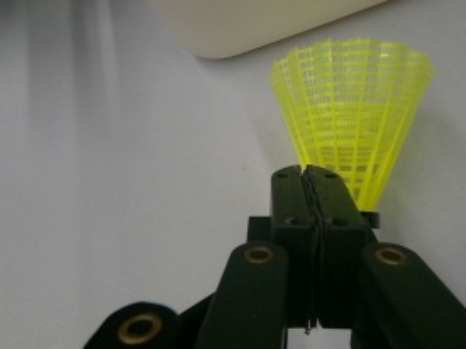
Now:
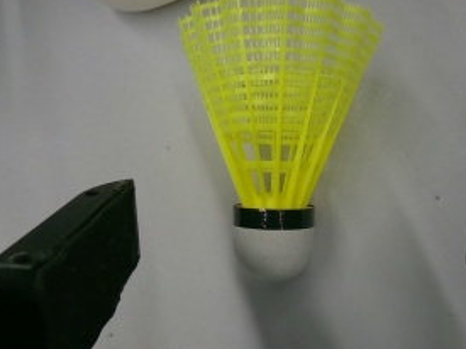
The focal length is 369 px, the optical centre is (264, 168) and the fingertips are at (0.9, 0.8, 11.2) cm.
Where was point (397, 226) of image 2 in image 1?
[448, 234]
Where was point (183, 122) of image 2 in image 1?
[257, 148]
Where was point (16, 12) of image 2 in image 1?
[113, 60]
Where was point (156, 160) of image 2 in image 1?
[234, 178]
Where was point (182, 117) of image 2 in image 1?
[256, 144]
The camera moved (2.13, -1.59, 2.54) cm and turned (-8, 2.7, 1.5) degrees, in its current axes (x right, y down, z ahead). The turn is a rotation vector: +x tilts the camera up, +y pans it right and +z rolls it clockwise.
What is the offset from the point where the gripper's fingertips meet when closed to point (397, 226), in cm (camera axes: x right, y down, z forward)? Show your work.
Match in image 1: (448, 234)
Lens distortion: small
With the camera's turn undone = (448, 234) rotated by (8, -2.7, -1.5) degrees = (425, 177)
Disparity in y = 177 − 226 = -49 px
Pixels from centre = 177 − 168 = 9 px
Depth = (focal length × move down − pixels from centre × move ahead) ÷ disparity = (369 × (-1.59) − 9 × 2.54) ÷ (-49) = (-586.71 − 22.86) ÷ (-49) = -609.57 ÷ (-49) = 12.4 cm
Right of the camera = (x − centre x) × depth ÷ focal length = (397 − 264) × 12.4 ÷ 369 = 4.5 cm
Down from the camera = (y − centre y) × depth ÷ focal length = (226 − 168) × 12.4 ÷ 369 = 1.9 cm
Offset = (right, down, depth) − fingertips = (4.5, 1.9, 12.4) − (0.9, 0.8, 11.2) = (3.6, 1.1, 1.2) cm
Between the fingers? maybe
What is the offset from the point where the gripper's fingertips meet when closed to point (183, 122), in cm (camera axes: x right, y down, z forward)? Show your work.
Match in image 1: (257, 148)
Lens distortion: small
With the camera's turn undone = (257, 148) rotated by (8, -2.7, -1.5) degrees = (238, 96)
Disparity in x = 238 − 183 = 55 px
Pixels from centre = 238 − 264 = -26 px
Depth = (focal length × move right − pixels from centre × move ahead) ÷ disparity = (369 × 2.13 − (-26) × 2.54) ÷ 55 = (785.97 − (-66.04)) ÷ 55 = 852.01 ÷ 55 = 15.5 cm
Right of the camera = (x − centre x) × depth ÷ focal length = (183 − 264) × 15.5 ÷ 369 = -3.4 cm
Down from the camera = (y − centre y) × depth ÷ focal length = (122 − 168) × 15.5 ÷ 369 = -1.9 cm
Offset = (right, down, depth) − fingertips = (-3.4, -1.9, 15.5) − (0.9, 0.8, 11.2) = (-4.3, -2.7, 4.3) cm
Between the fingers? no
